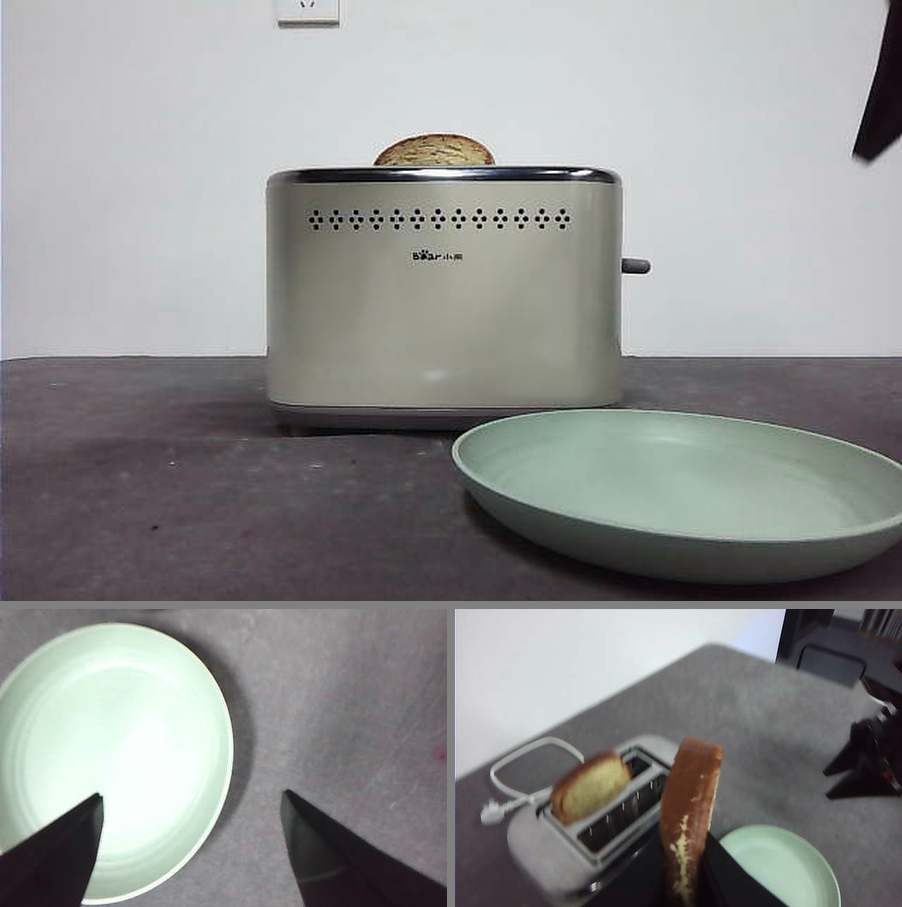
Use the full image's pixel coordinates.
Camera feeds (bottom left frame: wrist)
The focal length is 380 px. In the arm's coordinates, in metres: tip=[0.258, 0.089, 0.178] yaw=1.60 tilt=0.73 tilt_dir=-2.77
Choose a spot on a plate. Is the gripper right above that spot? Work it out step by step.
Plate: pixel (103, 760)
Going straight down, the gripper lands at: (256, 820)
Offset right in the picture ~ -0.113 m
Offset up in the picture ~ 0.044 m
Picture right, in the arm's axes = (cos(yaw), sin(yaw)) = (cos(1.60), sin(1.60)) = (-0.029, 1.000)
Picture up, in the arm's axes = (-sin(yaw), cos(yaw)) = (-1.000, -0.029)
Move = offset right * picture right + offset up * picture up = -0.113 * (-0.029, 1.000) + 0.044 * (-1.000, -0.029) = (-0.041, -0.114) m
Target = tip + move = (0.258, 0.089) + (-0.041, -0.114) = (0.217, -0.025) m
Distance to move = sqrt((-0.041)**2 + (-0.114)**2) = 0.121 m
Lined up (within 0.02 m)? 0.121 >= 0.02, so no
